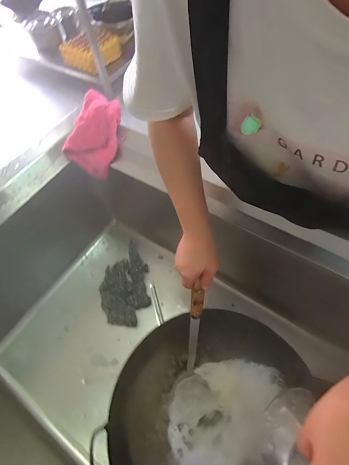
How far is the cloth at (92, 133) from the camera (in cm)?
63.6
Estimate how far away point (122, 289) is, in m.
0.728
